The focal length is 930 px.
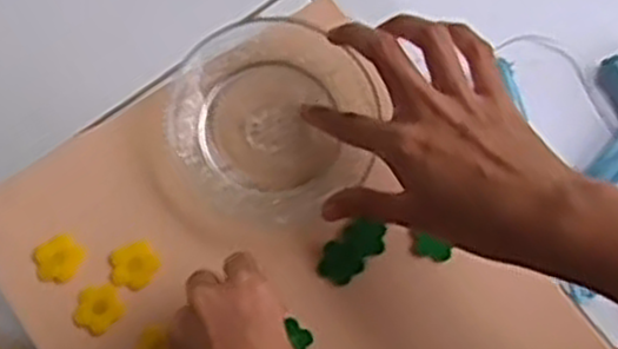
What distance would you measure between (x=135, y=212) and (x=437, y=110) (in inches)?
6.66

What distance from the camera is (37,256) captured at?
480 millimetres

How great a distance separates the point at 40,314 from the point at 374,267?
174 millimetres

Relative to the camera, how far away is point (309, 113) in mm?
497

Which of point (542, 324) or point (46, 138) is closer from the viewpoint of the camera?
point (542, 324)

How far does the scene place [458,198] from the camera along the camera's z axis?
0.415 metres

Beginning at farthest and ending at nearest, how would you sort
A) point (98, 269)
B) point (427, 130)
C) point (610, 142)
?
point (610, 142), point (98, 269), point (427, 130)

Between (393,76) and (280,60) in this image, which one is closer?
(393,76)

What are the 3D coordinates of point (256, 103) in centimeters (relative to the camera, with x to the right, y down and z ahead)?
(-2.9, -3.9, 50.6)

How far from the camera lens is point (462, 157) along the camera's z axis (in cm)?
42.1

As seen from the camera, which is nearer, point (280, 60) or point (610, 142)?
point (280, 60)

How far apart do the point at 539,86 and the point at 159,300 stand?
17.12 inches

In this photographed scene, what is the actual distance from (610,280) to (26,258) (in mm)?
286

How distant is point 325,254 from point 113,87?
378mm

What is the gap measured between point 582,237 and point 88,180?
0.836 ft

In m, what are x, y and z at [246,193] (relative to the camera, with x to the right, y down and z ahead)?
(-0.033, 0.010, 0.488)

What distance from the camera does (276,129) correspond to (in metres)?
0.501

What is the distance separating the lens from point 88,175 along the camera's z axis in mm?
496

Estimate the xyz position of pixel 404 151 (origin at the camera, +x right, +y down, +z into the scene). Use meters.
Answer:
(0.044, -0.011, 0.430)

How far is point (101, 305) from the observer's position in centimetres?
47.5

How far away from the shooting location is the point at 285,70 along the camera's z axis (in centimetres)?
50.8

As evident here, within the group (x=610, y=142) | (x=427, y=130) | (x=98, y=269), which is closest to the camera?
(x=427, y=130)

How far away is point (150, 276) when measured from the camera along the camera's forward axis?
481 mm
